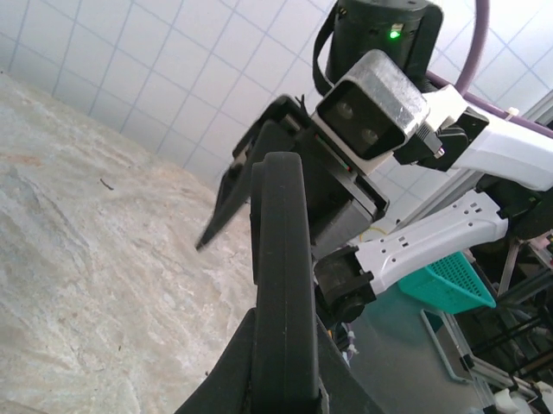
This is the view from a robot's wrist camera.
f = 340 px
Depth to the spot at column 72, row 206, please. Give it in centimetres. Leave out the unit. 45
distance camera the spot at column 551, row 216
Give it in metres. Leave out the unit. 0.41
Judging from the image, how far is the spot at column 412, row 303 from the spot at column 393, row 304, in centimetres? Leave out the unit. 9
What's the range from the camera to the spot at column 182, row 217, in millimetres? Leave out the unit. 561
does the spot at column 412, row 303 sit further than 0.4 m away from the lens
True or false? true
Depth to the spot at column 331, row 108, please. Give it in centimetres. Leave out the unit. 18
